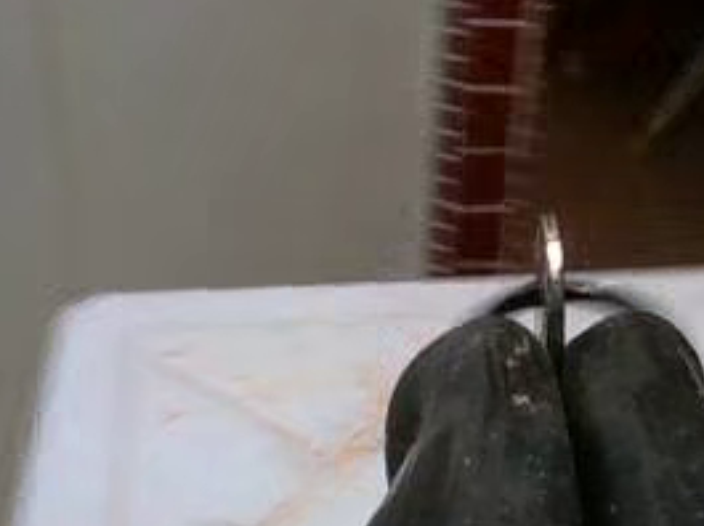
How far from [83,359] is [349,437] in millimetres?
108

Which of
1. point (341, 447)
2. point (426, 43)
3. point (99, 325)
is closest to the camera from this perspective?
point (341, 447)

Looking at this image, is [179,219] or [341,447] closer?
[341,447]

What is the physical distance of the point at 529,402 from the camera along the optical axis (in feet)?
0.251

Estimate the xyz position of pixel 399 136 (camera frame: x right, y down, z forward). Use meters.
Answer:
(0.037, -0.099, 0.859)

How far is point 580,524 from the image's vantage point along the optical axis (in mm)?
67

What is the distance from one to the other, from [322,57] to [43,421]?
51.0cm

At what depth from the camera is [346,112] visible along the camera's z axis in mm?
853

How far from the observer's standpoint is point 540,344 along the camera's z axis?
0.298 feet

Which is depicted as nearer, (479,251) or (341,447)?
(341,447)

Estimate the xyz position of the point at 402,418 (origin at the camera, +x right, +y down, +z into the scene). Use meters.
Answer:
(0.004, 0.013, 0.090)

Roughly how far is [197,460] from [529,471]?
303 mm

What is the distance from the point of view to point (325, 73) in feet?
2.760

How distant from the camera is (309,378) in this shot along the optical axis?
0.403 meters

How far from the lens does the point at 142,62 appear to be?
839 millimetres

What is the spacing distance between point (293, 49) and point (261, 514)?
1.812 ft

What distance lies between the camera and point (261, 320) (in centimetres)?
44.0

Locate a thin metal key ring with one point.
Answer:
[551,256]
